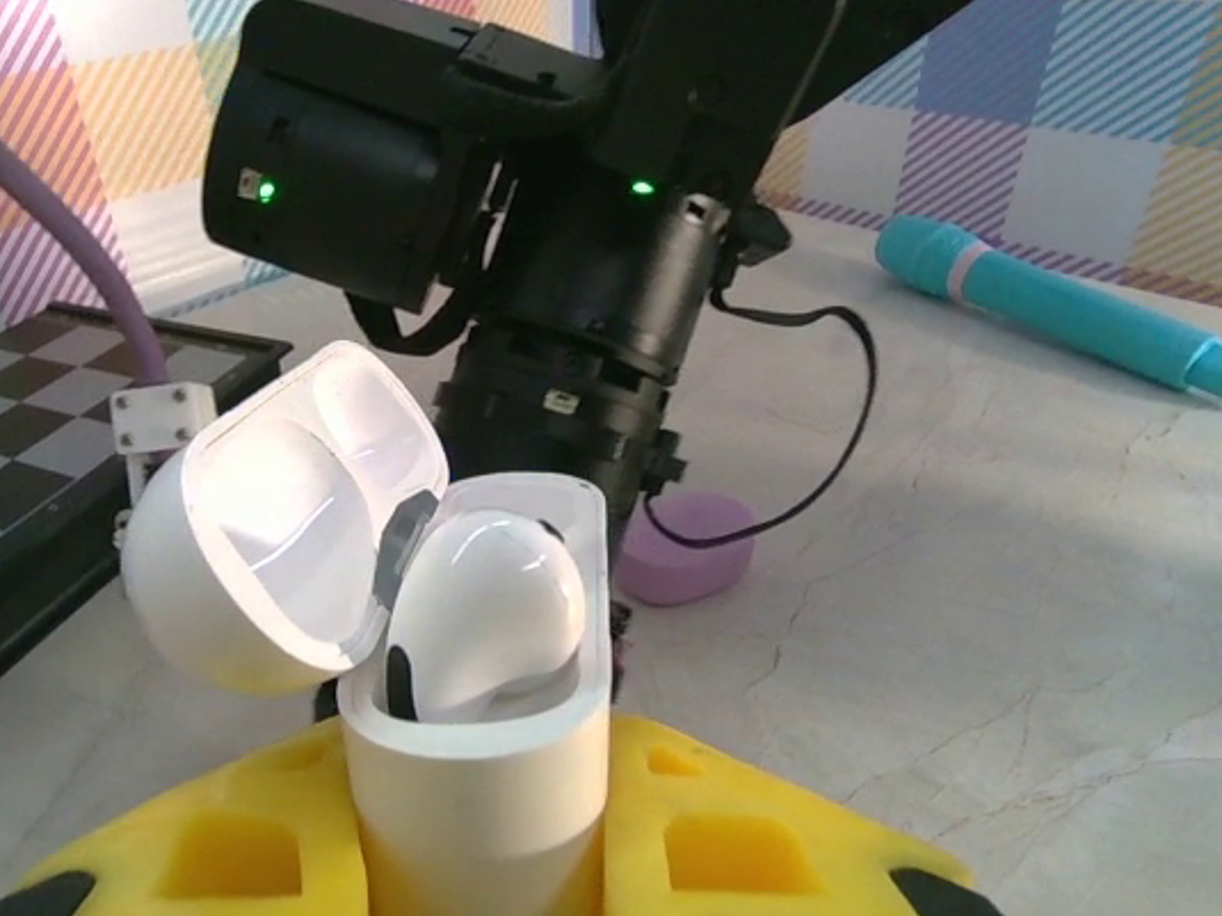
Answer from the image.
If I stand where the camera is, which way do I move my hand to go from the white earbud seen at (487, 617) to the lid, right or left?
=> left
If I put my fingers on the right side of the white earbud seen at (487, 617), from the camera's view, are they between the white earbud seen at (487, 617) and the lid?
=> no
